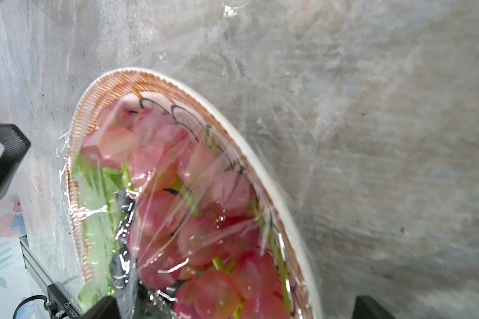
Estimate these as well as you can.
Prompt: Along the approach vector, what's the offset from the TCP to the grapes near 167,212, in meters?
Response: ~0.024 meters.

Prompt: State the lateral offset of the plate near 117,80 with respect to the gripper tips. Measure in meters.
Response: Left: 0.064 meters.

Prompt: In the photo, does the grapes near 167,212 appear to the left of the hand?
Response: Yes.

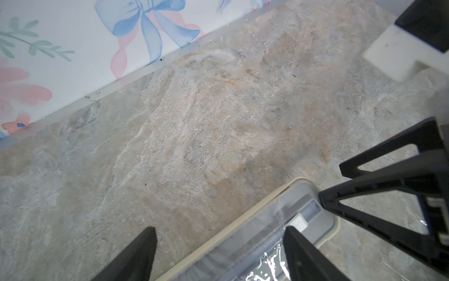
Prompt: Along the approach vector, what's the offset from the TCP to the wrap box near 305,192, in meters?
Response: ~0.051 meters.

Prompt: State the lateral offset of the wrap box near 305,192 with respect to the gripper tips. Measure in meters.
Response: Right: 0.080 meters.

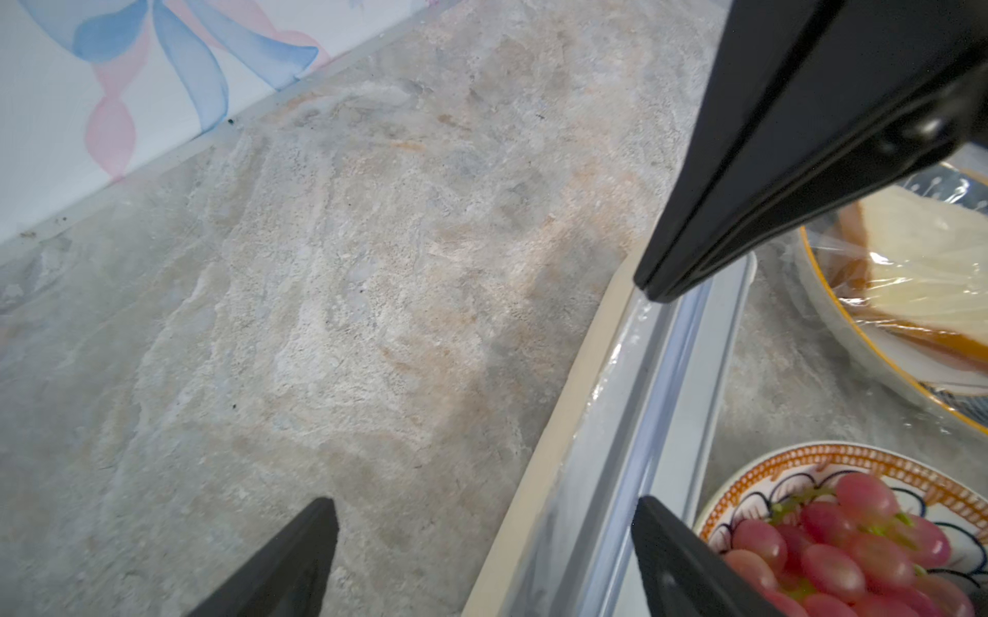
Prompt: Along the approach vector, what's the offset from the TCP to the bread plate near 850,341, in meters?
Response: ~0.106 meters.

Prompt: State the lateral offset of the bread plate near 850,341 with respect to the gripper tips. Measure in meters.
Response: Right: 0.207 meters.

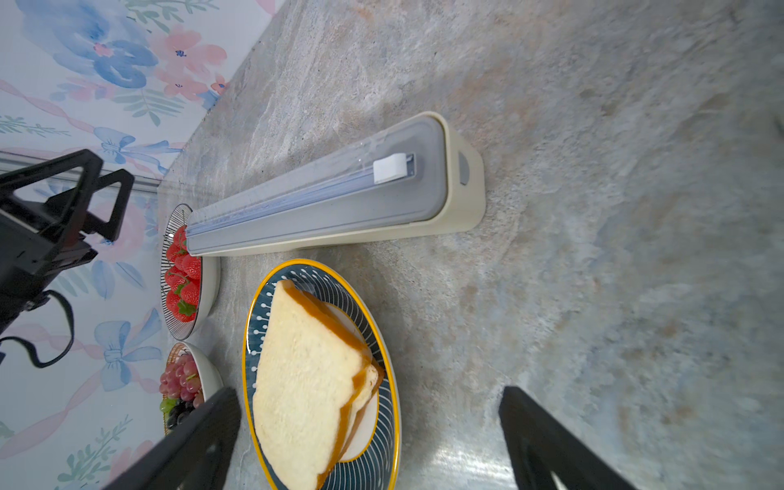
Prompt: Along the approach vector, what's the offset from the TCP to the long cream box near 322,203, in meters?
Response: ~0.120 meters.

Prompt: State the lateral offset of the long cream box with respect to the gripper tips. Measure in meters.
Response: Left: 0.039 meters.

